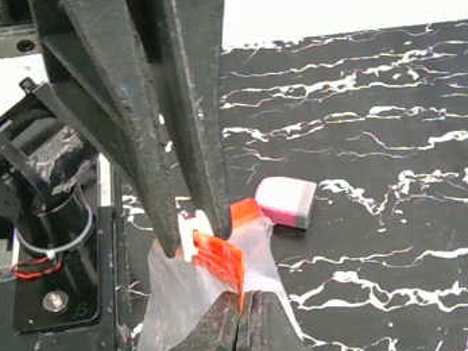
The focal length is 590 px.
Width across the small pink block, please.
2.1 inches
